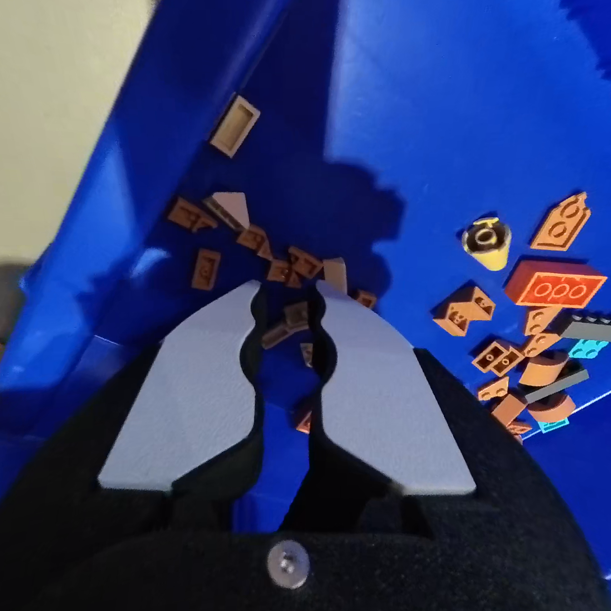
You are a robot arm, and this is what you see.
Find the distance between pixel (x=544, y=316) and the camera.
approx. 17.2 cm

For this photo, is pixel (x=1, y=60) or pixel (x=525, y=332) closer to the camera?
pixel (x=1, y=60)

If you measured straight from pixel (x=225, y=78) to pixel (x=525, y=332) with a ruler, what would you get?
approx. 17.3 cm

For this image, is the camera closer to pixel (x=322, y=193) or not, when compared with pixel (x=225, y=78)? Yes or no?
no

Which is farther from the spot the photo was taken from, pixel (x=96, y=494) or pixel (x=269, y=437)?
pixel (x=269, y=437)

Based on this photo, what's the distance between pixel (x=96, y=494) and pixel (x=322, y=193)?
approx. 10.7 cm

